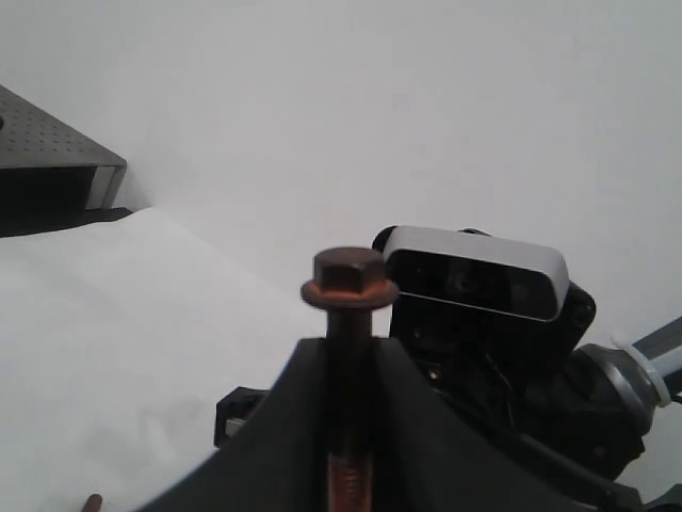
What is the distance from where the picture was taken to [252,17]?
73.8 centimetres

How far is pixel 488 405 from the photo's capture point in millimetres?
230

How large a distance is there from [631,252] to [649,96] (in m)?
0.190

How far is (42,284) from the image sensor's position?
543 mm

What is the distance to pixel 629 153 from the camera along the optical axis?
0.650 meters

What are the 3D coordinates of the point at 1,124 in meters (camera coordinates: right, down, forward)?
(-0.437, -0.140, 0.683)

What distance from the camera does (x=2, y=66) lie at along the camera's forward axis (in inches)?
33.99

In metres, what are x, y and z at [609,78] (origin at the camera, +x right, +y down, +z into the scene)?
(0.323, -0.187, 0.642)

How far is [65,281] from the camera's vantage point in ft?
1.861

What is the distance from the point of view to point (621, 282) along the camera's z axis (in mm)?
675

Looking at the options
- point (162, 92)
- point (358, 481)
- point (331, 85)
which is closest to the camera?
point (358, 481)

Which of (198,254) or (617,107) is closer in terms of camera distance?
(617,107)

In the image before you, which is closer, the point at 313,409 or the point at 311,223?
the point at 313,409

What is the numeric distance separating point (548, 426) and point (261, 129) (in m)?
0.600

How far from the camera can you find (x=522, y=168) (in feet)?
2.241

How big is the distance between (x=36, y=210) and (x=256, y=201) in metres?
0.288

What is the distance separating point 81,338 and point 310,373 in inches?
18.63

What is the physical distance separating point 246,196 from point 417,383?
0.720 metres

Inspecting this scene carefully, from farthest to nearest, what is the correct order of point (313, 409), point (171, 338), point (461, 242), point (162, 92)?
point (162, 92)
point (171, 338)
point (461, 242)
point (313, 409)

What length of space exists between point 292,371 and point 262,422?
17mm

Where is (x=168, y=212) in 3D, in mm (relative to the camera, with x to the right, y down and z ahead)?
(-272, -32, 831)

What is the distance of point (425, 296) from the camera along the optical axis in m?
0.217
